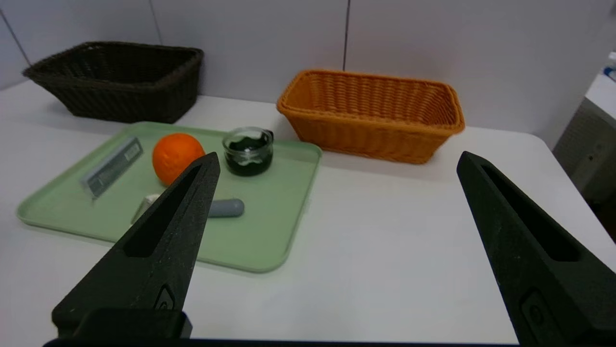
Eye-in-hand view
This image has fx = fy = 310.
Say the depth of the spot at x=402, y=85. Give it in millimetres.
Around 594 mm.
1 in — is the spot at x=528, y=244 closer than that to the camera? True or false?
False
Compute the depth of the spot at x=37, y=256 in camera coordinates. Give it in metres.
0.371 m from the camera.
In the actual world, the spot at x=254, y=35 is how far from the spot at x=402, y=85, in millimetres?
roughly 307 mm
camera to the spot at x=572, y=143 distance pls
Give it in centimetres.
I'd estimate 90.0 cm.
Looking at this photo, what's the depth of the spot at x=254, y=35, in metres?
Depth: 0.621 m.
